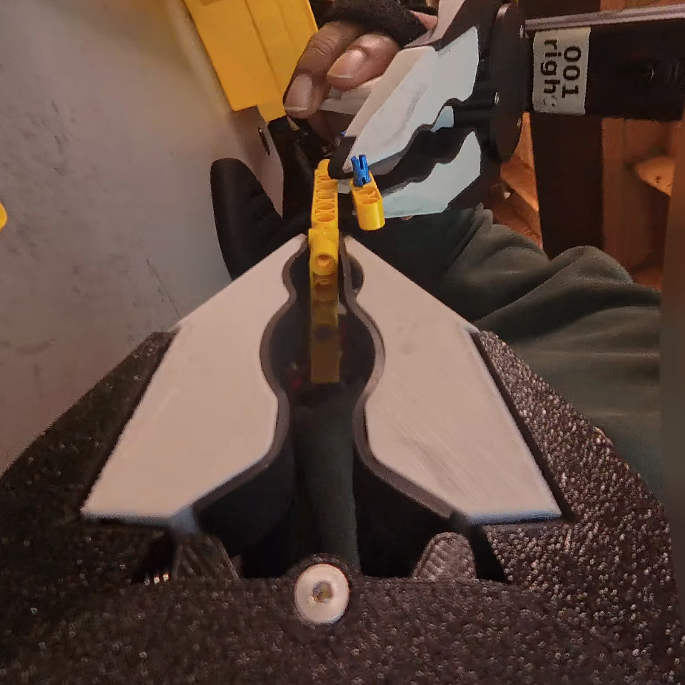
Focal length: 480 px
<question>I need the depth offset of pixel [235, 265] relative to the yellow holed beam seen at [323, 302], please. A rough figure will do.</question>
<answer>7 in, approximately.</answer>
<question>Pixel [556, 96] and pixel [567, 238]: how much farther off is the second one? A rough figure will do.</question>
<answer>by 171 in</answer>
<question>i need the depth for pixel [331, 133]
A rough figure will do.</question>
<answer>Estimated at 10 in.</answer>
